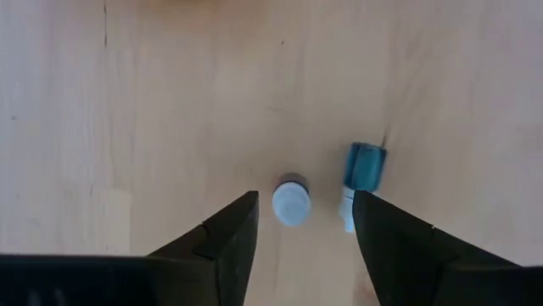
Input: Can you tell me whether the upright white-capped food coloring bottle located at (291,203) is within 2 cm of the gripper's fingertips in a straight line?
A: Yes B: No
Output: A
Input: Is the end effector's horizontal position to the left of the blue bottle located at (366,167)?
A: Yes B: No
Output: A
